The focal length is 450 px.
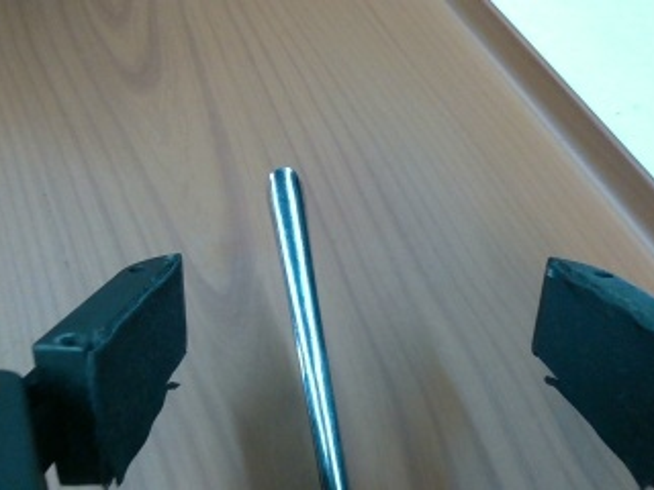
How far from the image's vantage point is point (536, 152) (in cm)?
16.7

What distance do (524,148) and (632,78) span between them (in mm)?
74

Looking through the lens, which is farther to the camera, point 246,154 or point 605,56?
point 605,56

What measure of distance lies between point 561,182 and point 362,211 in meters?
0.07

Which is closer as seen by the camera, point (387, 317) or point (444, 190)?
point (387, 317)

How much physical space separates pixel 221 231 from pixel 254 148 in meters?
0.04

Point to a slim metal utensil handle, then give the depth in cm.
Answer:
[297, 307], 13.5 cm

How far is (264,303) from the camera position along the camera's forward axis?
0.443ft

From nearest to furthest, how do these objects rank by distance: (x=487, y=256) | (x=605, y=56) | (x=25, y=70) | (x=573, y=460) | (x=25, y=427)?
(x=25, y=427) < (x=573, y=460) < (x=487, y=256) < (x=25, y=70) < (x=605, y=56)

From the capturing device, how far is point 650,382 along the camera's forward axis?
0.07 meters

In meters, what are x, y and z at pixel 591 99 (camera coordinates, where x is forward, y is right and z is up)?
(0.188, 0.111, 0.061)

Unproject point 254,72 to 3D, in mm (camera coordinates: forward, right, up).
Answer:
(177, -29, 69)

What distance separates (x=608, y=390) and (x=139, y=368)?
0.08 m

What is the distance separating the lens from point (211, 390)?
4.84 inches

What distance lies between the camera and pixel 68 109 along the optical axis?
0.534 feet

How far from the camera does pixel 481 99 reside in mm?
177

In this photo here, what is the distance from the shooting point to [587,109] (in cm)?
16.4

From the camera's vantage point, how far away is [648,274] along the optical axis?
147 mm
